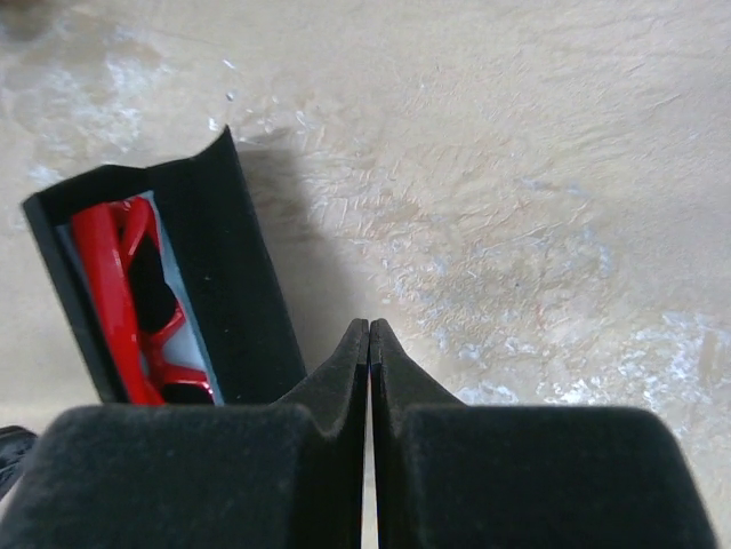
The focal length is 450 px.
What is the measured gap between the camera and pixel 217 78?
0.623ft

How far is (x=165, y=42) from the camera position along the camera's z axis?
0.191 metres

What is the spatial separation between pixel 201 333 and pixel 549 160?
162 millimetres

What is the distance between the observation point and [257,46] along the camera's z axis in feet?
0.606

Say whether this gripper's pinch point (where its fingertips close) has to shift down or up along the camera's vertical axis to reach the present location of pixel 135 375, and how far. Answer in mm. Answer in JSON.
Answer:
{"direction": "down", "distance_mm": 24}

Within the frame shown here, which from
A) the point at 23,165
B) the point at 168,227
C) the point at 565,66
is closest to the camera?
the point at 565,66

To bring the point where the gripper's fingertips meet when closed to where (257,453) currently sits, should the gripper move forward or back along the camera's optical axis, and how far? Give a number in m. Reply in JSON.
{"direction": "back", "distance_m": 0.117}

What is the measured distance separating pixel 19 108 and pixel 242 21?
0.118m

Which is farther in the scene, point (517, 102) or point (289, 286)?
point (289, 286)

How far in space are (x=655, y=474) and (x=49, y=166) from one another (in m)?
0.259

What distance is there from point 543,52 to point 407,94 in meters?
0.053

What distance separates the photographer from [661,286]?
17.5 centimetres

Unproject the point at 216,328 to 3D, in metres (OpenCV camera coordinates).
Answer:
(-0.068, 0.021, 0.195)

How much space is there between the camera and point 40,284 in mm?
224

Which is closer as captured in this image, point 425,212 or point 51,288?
point 425,212

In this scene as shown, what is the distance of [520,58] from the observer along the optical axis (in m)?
0.169

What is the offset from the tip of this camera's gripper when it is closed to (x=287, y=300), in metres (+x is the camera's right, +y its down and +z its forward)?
(-0.038, -0.007, 0.053)

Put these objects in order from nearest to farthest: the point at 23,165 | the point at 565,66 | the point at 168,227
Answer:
1. the point at 565,66
2. the point at 168,227
3. the point at 23,165

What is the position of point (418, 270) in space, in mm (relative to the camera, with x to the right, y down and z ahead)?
(19, -4, 190)

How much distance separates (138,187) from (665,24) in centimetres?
21.4

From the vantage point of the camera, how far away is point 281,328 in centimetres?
18.4

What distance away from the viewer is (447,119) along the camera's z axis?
0.177 m

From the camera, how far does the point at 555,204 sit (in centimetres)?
17.6

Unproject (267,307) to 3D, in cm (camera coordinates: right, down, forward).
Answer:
(-4.3, 1.1, 18.5)

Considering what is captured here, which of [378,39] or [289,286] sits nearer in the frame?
[378,39]

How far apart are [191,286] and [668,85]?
20.4 centimetres

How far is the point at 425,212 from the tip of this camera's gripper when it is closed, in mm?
61
